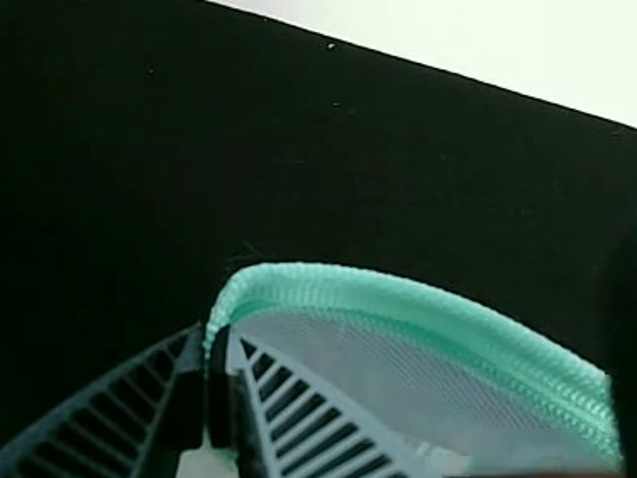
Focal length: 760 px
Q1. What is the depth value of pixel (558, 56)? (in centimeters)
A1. 32.4 centimeters

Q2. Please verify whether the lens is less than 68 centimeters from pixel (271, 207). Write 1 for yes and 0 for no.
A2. 1

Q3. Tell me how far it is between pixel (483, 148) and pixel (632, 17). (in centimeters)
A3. 9.5 centimeters

